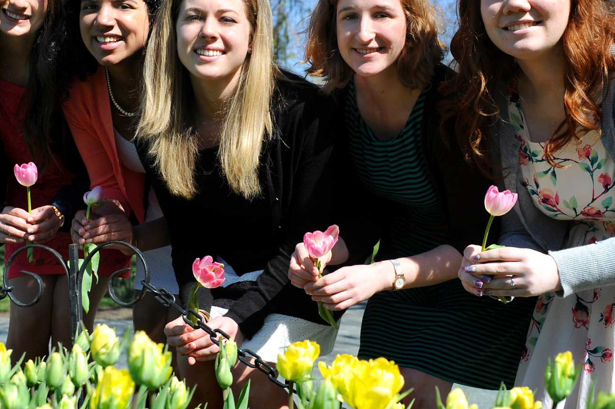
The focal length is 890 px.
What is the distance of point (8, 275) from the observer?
2.35m

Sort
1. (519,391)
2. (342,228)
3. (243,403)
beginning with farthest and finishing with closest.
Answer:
1. (342,228)
2. (243,403)
3. (519,391)

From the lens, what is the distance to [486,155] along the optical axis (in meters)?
2.10

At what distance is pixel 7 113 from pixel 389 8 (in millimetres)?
1248

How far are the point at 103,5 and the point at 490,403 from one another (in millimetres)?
2635

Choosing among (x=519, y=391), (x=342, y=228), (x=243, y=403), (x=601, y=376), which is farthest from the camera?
(x=342, y=228)

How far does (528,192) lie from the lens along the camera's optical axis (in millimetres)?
2110

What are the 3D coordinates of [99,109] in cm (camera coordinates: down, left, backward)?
(-27, 59, -254)

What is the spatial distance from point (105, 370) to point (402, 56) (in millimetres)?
1291

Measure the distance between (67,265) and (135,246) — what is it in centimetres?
21

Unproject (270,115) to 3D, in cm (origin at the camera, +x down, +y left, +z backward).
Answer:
(-23, 10, -229)

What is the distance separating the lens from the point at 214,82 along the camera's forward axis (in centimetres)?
235

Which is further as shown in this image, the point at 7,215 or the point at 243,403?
the point at 7,215

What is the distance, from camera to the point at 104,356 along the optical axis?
51.7 inches

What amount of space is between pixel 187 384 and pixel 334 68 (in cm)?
89

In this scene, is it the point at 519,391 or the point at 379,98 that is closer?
the point at 519,391

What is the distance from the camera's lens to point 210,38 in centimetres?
226

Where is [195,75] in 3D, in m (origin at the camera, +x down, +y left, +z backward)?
(-0.34, 0.29, -2.33)

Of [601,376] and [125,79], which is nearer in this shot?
[601,376]

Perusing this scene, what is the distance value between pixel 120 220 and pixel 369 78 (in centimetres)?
76

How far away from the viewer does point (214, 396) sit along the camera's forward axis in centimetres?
228

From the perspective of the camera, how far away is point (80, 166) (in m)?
2.70

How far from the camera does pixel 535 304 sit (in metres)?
2.21
